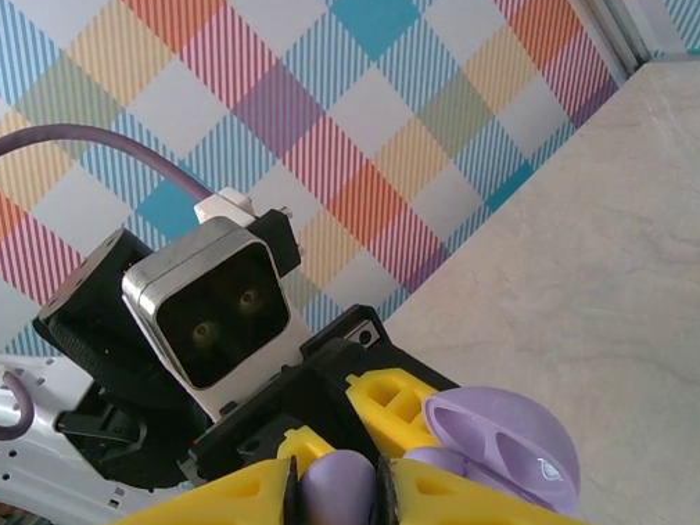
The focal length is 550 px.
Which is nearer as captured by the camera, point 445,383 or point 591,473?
point 445,383

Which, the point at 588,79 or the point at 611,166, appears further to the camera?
the point at 588,79

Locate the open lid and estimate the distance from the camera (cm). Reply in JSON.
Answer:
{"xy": [503, 441], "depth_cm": 13.1}

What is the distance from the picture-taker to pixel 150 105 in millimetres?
649

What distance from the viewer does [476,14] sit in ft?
2.411

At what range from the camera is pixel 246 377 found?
20.0 cm

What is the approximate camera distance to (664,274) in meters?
0.498

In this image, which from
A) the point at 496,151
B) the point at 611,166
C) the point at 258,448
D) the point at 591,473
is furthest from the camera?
the point at 496,151

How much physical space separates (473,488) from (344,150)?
0.684 m

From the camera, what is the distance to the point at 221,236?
6.54 inches

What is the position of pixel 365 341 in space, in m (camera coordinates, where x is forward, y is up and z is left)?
(0.220, -0.032, -0.006)

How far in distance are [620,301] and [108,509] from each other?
0.481 m

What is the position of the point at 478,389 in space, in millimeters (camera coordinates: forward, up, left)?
(140, -33, -33)

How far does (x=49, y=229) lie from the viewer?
2.147 ft

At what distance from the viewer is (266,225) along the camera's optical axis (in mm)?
182

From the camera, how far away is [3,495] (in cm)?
41.3

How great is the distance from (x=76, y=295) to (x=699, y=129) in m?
0.633

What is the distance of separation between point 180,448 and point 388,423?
16.8 cm
